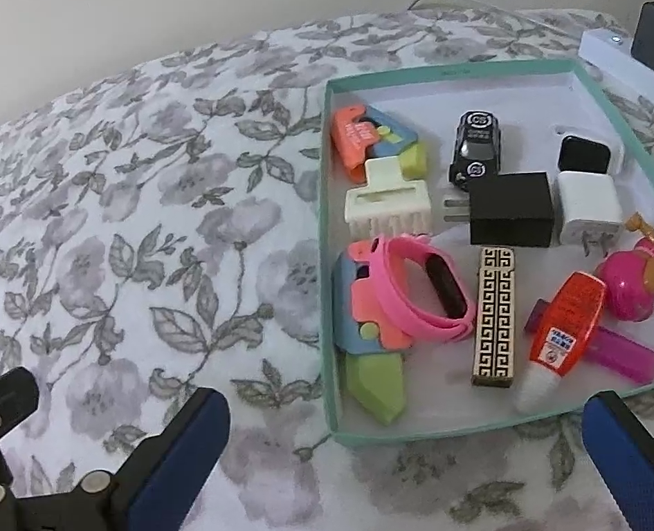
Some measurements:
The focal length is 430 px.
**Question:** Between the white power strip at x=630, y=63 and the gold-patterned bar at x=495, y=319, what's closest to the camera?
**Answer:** the gold-patterned bar

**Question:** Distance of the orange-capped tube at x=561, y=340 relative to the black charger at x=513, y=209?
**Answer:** 8.5 cm

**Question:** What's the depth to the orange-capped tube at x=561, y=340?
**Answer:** 17.7 cm

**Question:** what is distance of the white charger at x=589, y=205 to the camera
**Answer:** 21.6 cm

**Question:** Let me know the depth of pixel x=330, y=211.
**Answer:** 28.6 cm

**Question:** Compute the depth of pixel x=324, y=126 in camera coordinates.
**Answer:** 31.2 cm

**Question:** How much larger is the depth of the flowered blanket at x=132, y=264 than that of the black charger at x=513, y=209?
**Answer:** 8.9 cm

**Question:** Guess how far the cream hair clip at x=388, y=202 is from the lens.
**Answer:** 24.6 cm

